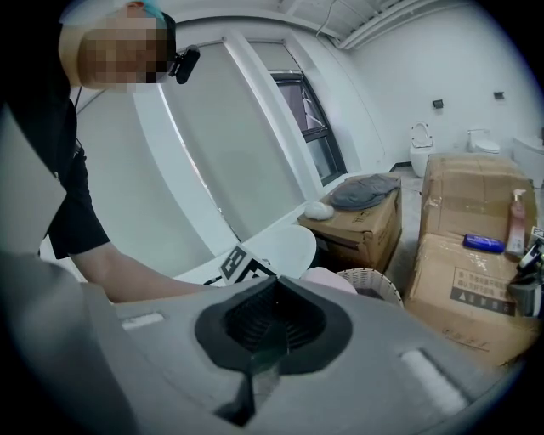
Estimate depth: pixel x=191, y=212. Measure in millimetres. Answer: ~792 millimetres
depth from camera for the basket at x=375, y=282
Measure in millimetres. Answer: ~420 millimetres
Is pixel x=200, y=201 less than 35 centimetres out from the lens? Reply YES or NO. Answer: NO
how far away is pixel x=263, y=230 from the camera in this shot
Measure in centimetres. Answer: ~120.5 centimetres
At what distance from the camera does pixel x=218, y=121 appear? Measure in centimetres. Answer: ~90.2 centimetres
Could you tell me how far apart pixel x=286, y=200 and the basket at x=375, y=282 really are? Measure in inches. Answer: ~39.3 inches
